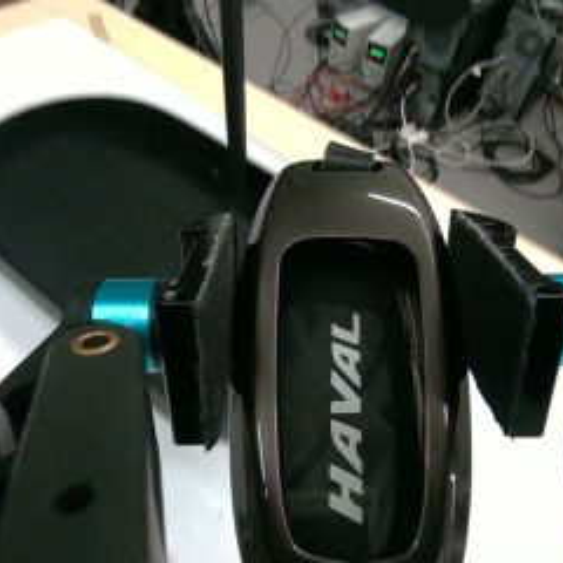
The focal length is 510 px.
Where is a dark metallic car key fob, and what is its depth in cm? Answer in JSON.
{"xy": [348, 409], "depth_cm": 9.5}
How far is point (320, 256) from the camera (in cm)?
10.5
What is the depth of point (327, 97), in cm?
160.3
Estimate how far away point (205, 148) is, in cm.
35.6
